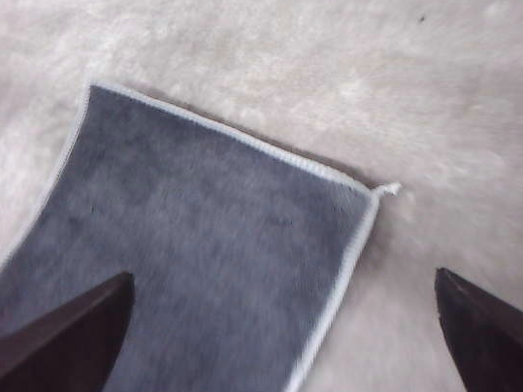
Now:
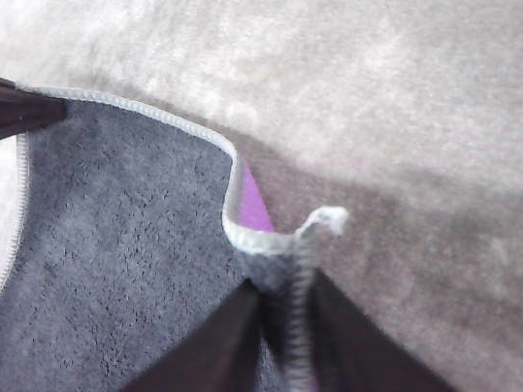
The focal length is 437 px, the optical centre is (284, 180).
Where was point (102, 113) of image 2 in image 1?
[132, 106]
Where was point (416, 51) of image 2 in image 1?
[371, 89]
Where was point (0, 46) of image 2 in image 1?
[2, 38]
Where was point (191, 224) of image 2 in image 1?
[213, 187]
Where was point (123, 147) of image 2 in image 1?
[151, 132]
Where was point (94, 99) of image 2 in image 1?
[129, 95]
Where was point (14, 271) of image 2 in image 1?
[38, 223]
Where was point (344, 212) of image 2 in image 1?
moved
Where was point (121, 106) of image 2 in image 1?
[148, 102]
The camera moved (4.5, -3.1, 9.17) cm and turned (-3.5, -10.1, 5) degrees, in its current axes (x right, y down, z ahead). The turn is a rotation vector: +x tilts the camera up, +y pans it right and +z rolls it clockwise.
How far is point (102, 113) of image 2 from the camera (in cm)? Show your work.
In image 1: (132, 106)
Lens distortion: small
Without the rotation = (132, 106) rotated by (3.5, 10.1, -5) degrees = (206, 92)
Parallax in x = 206 - 102 = 104 px
Pixels from centre = 206 - 284 = -78 px
Depth = (focal length * move right - pixels from centre * move ahead) / parallax = (437 * 4.5 - (-78) * 9.17) / 104 = (1966.5 - (-715.26)) / 104 = 2681.76 / 104 = 25.8 cm
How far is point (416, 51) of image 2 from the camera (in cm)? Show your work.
In image 1: (371, 89)
Lens distortion: small
Without the rotation = (371, 89) rotated by (3.5, 10.1, -5) degrees = (447, 44)
Parallax in x = 447 - 416 = 31 px
Pixels from centre = 447 - 284 = 163 px
Depth = (focal length * move right - pixels from centre * move ahead) / parallax = (437 * 4.5 - 163 * 9.17) / 31 = (1966.5 - 1494.71) / 31 = 471.79 / 31 = 15.2 cm
